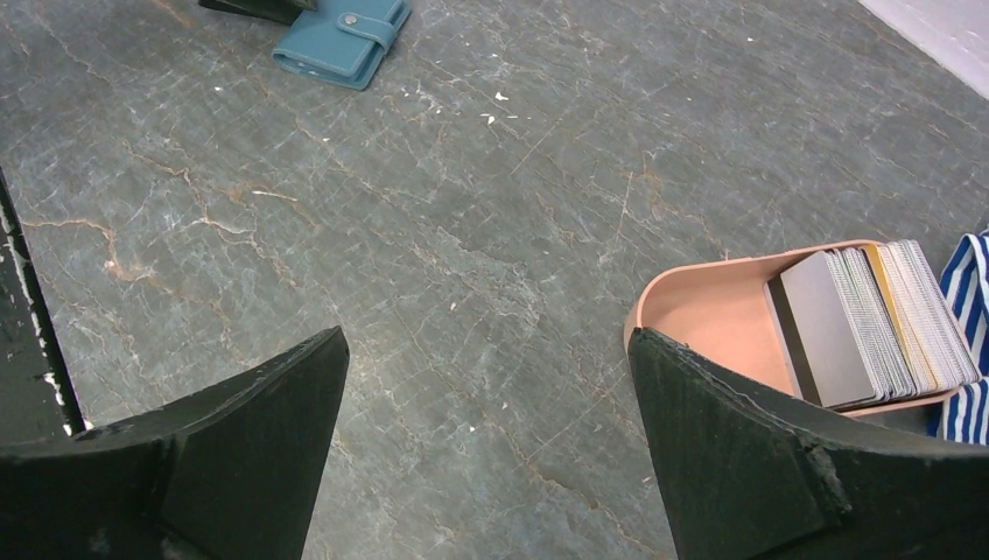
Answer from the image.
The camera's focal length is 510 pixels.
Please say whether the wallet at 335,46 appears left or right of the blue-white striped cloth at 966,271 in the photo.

Left.

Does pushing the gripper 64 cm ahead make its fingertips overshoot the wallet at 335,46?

Yes.

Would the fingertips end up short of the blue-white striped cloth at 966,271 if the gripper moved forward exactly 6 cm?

Yes.

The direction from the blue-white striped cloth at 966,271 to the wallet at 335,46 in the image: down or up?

Up.

